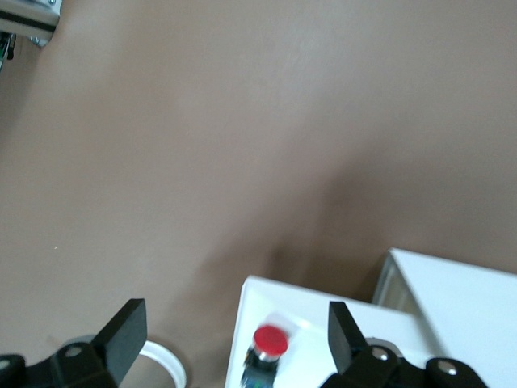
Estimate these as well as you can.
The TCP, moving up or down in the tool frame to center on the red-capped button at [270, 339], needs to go 11 centimetres down.
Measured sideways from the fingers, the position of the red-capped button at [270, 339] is 2 centimetres right.
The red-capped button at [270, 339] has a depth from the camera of 33 centimetres.
